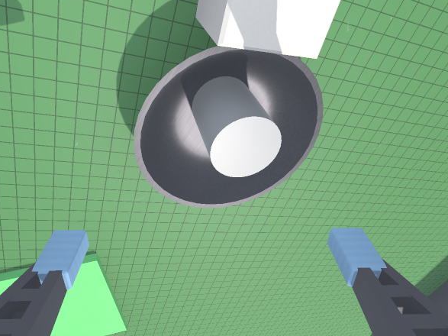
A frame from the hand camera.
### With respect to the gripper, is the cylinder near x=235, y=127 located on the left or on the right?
right

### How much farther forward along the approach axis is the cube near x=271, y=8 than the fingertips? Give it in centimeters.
3.7

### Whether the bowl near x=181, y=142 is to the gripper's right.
No

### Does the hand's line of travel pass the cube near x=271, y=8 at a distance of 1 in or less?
No

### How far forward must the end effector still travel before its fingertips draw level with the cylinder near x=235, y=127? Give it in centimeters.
3.9

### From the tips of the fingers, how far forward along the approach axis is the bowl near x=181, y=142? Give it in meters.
0.078

